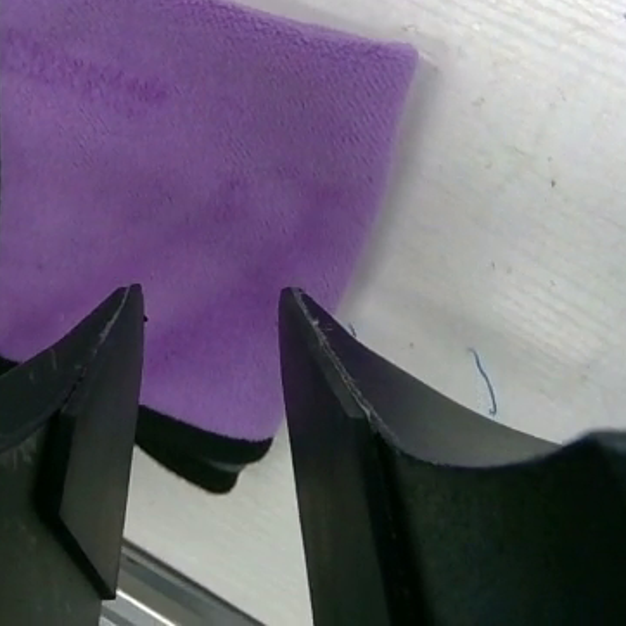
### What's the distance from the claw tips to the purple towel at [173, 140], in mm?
75 mm.

